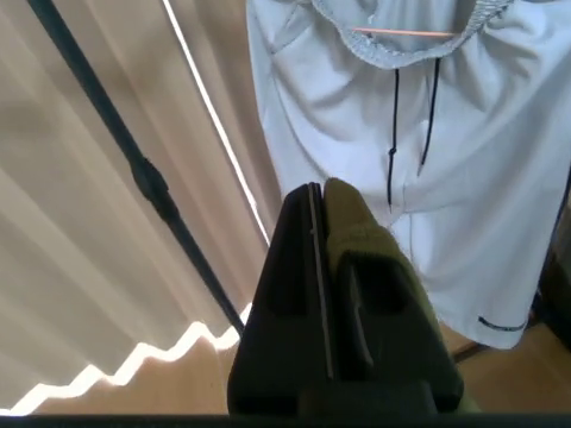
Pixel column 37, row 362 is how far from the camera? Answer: I'd say 104.1 cm.
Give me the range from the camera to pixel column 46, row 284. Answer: 84.6 cm, roughly.
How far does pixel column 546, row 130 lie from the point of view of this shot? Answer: The camera is 38.6 cm from pixel column 546, row 130.
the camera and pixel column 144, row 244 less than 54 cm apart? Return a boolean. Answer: False
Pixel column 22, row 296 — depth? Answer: Its depth is about 85.3 cm.
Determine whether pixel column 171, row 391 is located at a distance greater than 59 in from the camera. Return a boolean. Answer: False
